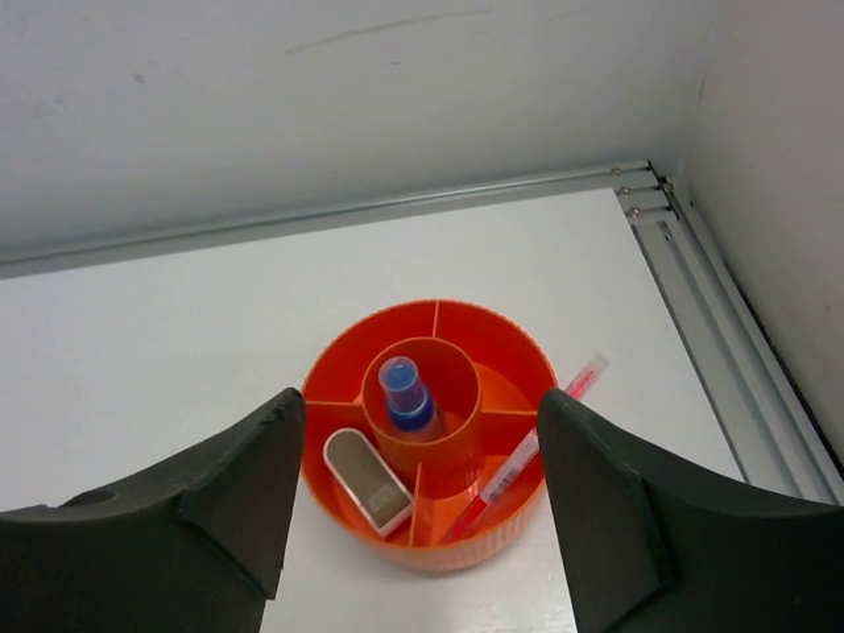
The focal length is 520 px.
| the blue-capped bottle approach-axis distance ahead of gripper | 5 centimeters |
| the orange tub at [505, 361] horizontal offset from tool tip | right 5 centimeters |
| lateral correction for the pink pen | right 5 centimeters |
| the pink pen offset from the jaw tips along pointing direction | 5 centimeters |
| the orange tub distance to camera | 34 centimeters |
